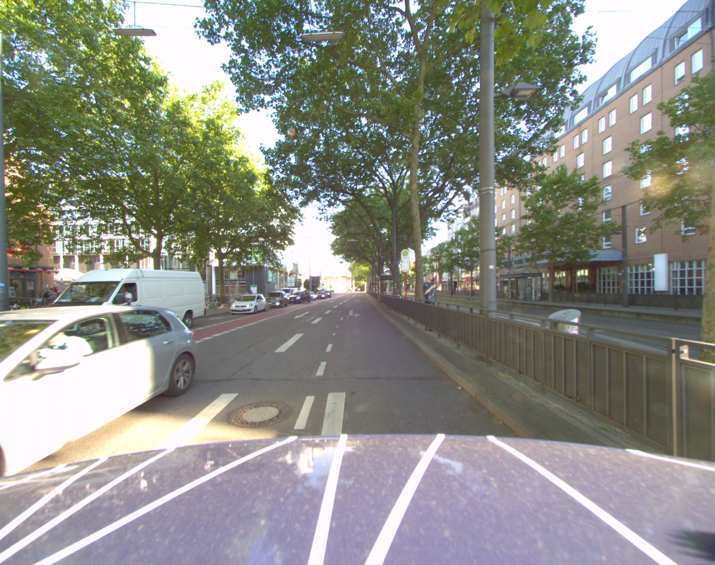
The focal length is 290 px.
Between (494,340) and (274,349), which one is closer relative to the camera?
(494,340)

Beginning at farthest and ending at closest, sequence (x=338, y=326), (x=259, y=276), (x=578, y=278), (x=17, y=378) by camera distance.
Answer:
(x=259, y=276) > (x=578, y=278) > (x=338, y=326) > (x=17, y=378)

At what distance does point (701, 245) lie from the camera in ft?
84.5

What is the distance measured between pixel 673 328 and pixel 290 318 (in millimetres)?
17320

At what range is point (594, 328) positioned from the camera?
471 inches

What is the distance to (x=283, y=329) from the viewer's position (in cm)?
1240

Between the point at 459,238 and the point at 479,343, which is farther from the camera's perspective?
the point at 459,238

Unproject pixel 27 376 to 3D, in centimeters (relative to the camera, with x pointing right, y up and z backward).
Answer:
(-287, -82, -233)

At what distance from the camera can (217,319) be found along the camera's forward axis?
1737 cm

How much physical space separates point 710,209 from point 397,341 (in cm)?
1693

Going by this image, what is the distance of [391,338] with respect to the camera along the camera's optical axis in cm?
944

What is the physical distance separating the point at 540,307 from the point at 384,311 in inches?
477

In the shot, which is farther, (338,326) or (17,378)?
(338,326)

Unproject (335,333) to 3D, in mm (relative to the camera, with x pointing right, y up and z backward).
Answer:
(-861, -1957, -10881)

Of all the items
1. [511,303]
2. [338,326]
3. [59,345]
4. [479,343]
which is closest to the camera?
[59,345]

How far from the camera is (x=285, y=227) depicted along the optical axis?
32544mm

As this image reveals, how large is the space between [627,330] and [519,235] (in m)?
18.1

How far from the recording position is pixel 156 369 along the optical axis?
3693 millimetres

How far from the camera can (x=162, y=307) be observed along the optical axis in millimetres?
10482

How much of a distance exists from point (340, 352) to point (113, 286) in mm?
7468

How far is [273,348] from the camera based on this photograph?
27.1 ft

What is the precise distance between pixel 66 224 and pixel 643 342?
103 ft

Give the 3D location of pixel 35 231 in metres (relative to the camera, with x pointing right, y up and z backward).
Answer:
(-14.12, 2.24, -11.94)
